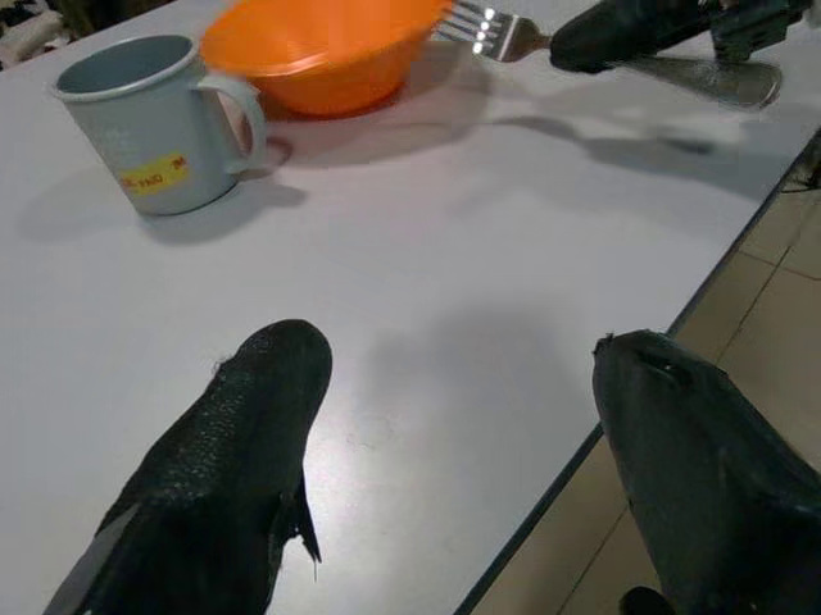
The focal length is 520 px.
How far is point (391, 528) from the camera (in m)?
0.172
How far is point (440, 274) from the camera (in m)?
0.247
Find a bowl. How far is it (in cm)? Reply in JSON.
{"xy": [335, 41], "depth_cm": 39.8}
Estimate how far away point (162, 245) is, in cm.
28.8
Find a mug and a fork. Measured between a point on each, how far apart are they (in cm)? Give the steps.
Mug: pixel (141, 96), depth ≈ 24.9 cm
Fork: pixel (503, 37), depth ≈ 29.3 cm
Difference across the image ≈ 19.0 cm
Depth difference = 29.3 - 24.9 = 4.4 cm
Straight-line distance = √(difference across the image² + depth difference²) = √(19.0² + 4.4²) = 19.5 cm
